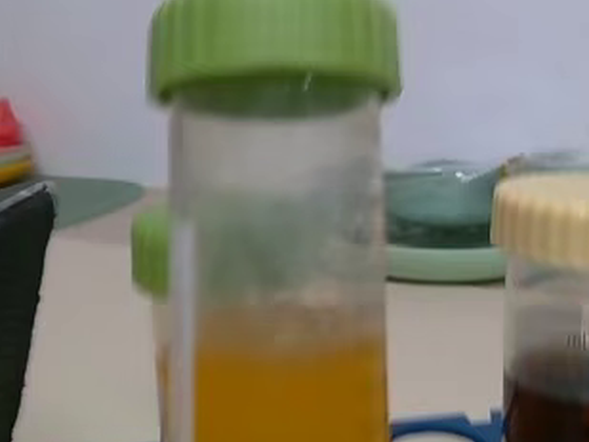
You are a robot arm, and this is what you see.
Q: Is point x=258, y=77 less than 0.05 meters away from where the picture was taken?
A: No
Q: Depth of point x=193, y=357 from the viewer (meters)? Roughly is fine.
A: Point x=193, y=357 sits about 0.10 meters away.
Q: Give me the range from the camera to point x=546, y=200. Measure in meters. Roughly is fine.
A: The camera is 0.14 meters from point x=546, y=200.
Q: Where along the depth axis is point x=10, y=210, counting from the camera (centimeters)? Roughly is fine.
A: Estimated at 8 centimeters.
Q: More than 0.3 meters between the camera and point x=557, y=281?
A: No
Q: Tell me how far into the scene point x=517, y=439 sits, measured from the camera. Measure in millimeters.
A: Close to 163 millimeters.
